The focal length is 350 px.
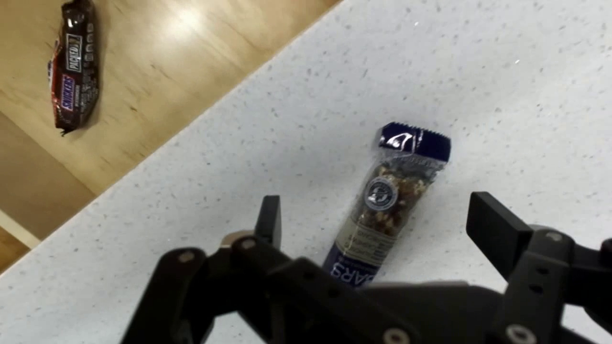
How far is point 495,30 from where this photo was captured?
7.68 inches

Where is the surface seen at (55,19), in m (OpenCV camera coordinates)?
(-0.227, -0.137, 0.315)

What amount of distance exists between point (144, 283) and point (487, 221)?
22.0 cm

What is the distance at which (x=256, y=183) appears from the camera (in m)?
0.22

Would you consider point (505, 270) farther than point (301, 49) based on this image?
No

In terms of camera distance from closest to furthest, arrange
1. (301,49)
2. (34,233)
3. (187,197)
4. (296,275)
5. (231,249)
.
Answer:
1. (296,275)
2. (231,249)
3. (301,49)
4. (187,197)
5. (34,233)

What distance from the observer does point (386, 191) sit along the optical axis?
21.3cm

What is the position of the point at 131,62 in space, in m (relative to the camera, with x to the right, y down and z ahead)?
(-0.166, -0.103, 0.330)

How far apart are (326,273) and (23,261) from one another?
23.4 centimetres

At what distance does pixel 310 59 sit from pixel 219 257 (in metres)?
0.12

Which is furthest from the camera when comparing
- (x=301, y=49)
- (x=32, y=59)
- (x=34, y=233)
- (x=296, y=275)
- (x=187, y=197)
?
(x=32, y=59)

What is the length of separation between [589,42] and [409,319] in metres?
0.21

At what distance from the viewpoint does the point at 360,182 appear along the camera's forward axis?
22.9cm

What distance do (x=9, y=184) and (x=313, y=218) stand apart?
26.8cm

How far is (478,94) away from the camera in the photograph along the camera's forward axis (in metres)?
0.21

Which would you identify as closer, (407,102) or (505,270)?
(505,270)

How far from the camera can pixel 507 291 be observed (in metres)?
0.09

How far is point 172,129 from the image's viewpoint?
356 mm

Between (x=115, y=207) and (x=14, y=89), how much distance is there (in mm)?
220

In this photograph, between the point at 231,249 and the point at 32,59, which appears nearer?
the point at 231,249

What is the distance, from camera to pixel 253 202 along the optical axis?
22.8 centimetres

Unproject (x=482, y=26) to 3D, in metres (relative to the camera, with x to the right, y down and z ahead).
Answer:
(0.096, -0.081, 0.194)

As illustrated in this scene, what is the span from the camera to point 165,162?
212mm
